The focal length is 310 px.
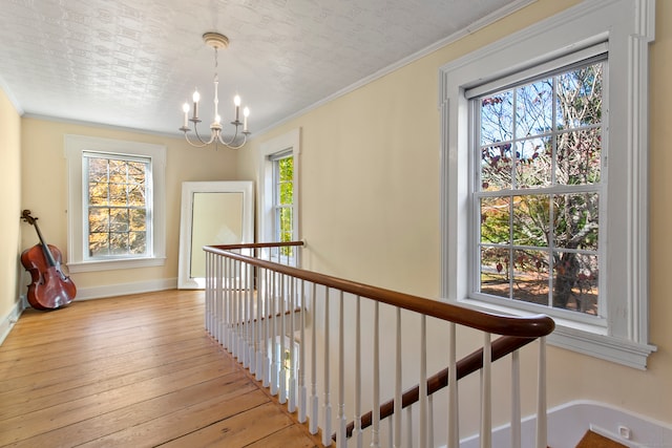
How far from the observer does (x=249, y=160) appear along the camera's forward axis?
490cm

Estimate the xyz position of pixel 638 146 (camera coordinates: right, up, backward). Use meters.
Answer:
(1.36, 0.35, -1.41)

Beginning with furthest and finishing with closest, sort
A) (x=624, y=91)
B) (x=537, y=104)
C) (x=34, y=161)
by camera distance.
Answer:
(x=34, y=161) → (x=537, y=104) → (x=624, y=91)

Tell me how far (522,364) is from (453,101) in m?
1.70

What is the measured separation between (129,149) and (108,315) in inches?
87.7

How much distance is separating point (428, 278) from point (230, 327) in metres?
1.61

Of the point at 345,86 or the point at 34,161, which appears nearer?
the point at 345,86

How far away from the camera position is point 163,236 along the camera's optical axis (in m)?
4.64

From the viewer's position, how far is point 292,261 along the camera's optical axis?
13.1 ft

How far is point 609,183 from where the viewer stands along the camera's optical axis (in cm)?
151

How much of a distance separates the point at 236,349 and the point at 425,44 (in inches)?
105

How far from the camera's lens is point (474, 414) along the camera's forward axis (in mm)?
2010

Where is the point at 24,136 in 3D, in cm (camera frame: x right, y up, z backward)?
(-364, 102, -368)

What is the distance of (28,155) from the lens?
3705 millimetres

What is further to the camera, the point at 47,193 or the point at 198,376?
the point at 47,193

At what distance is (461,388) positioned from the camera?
2086mm

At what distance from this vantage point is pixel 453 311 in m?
1.00

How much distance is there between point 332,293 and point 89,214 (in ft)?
11.4

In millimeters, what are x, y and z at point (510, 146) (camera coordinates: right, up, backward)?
(1117, 496, -2012)

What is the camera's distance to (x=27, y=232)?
3727mm

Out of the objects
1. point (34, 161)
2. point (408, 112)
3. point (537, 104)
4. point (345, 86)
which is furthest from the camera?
point (34, 161)

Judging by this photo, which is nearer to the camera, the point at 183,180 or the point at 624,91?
the point at 624,91

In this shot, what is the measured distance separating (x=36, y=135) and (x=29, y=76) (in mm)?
1441
